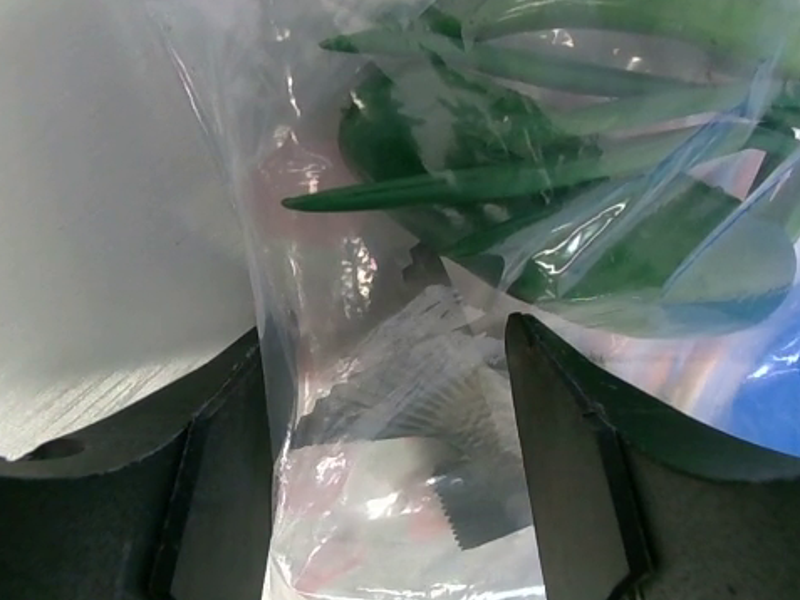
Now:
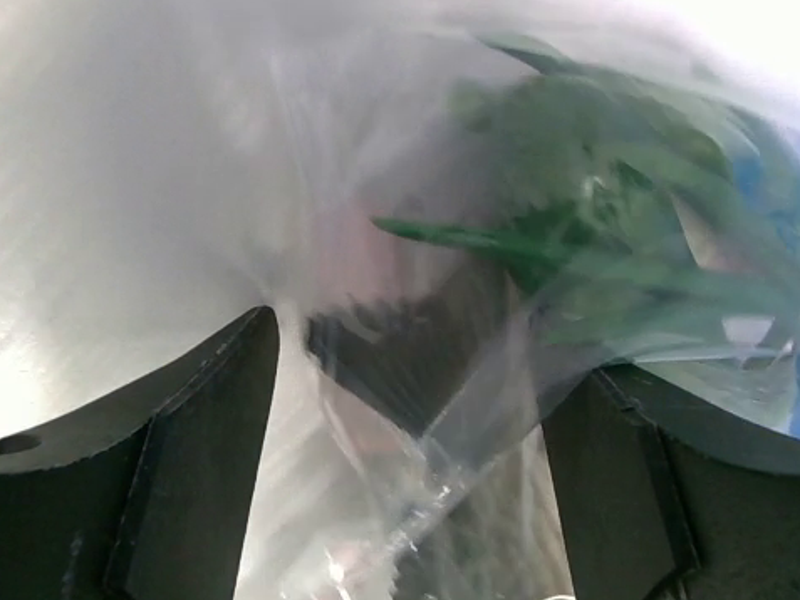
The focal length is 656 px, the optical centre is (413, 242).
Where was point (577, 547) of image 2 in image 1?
on the gripper
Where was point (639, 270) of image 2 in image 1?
moved
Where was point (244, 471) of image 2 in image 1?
on the gripper
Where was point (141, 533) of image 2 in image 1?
on the gripper
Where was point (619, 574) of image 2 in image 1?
on the gripper
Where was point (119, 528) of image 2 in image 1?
on the gripper
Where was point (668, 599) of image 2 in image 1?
on the gripper
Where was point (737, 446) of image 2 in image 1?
on the gripper
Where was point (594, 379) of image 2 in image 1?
on the gripper
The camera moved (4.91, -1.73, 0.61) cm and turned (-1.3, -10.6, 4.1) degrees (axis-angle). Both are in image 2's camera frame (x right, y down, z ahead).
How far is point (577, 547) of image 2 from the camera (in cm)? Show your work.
In image 1: it moves with the camera, so can't triangulate
Estimated depth ≈ 11.0 cm
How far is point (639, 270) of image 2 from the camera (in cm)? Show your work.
In image 1: it moved, so can't triangulate
Estimated depth ≈ 14.9 cm
